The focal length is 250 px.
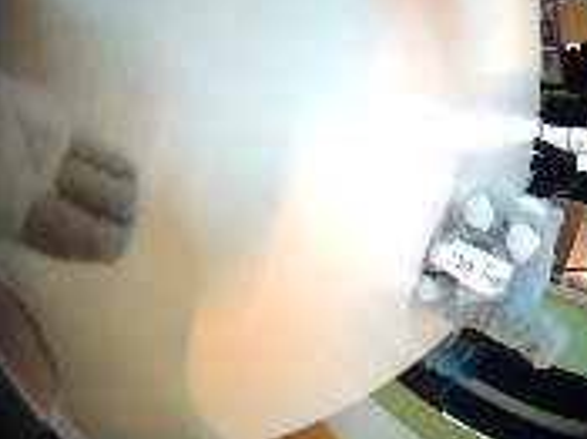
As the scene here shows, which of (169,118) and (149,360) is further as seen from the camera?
(149,360)

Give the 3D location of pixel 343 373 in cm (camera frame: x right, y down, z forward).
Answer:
(4.0, 12.2, 18.6)

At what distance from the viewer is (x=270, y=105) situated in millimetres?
79

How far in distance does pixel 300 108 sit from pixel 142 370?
0.133m

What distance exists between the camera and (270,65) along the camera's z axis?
0.073 m

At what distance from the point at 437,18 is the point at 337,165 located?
0.112 m

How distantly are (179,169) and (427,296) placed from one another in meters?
0.189

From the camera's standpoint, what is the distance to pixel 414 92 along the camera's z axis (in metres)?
0.113

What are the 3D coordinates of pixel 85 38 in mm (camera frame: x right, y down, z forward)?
(-57, -46, 42)

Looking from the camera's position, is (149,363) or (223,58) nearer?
(223,58)

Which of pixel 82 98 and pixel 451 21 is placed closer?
pixel 82 98

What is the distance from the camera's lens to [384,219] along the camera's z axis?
134mm

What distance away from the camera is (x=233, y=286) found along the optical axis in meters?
0.102

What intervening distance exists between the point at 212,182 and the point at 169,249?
0.028 m

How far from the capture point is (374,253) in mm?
141

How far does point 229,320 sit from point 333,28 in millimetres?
128

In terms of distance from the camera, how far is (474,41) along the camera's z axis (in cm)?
13.1

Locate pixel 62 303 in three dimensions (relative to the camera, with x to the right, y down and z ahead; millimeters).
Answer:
(-81, 36, 69)

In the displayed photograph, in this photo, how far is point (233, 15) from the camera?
60 mm

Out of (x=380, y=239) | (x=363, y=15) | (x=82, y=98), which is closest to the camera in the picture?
(x=82, y=98)

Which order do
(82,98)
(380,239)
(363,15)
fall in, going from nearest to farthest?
(82,98)
(363,15)
(380,239)

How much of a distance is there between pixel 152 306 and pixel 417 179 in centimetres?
14.6

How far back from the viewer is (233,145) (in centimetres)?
7.8
